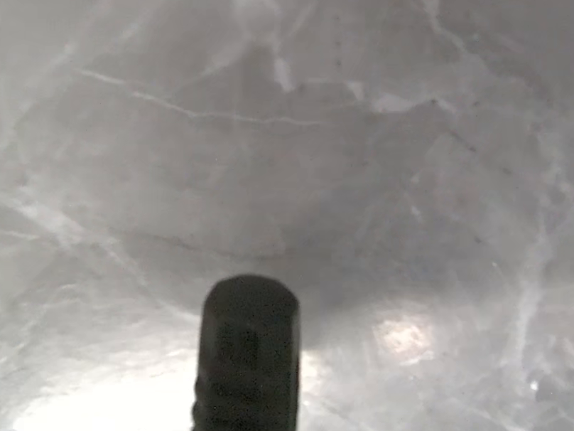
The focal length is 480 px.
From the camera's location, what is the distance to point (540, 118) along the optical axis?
0.416 ft

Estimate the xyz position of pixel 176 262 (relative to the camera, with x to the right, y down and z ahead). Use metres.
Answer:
(-0.030, 0.012, 0.127)

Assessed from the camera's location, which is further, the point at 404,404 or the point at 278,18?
the point at 404,404

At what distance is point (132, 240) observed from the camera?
0.126 m

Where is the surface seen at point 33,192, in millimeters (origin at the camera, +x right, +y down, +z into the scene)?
(-69, -6, 121)

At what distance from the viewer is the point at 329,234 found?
0.423 ft

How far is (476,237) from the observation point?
13.1 cm

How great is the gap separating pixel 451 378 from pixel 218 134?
89mm

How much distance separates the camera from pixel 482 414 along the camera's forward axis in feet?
0.463

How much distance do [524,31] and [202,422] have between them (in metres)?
0.111

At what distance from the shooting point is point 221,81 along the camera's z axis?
120 mm

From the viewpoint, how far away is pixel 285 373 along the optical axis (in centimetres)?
7.1

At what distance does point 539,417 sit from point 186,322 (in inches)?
3.94

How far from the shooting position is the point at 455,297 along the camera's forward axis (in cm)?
13.4

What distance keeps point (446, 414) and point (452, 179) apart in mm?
62

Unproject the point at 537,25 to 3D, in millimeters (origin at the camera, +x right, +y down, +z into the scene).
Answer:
(58, -42, 123)

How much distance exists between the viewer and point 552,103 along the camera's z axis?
126 mm

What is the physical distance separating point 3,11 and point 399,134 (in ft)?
0.341
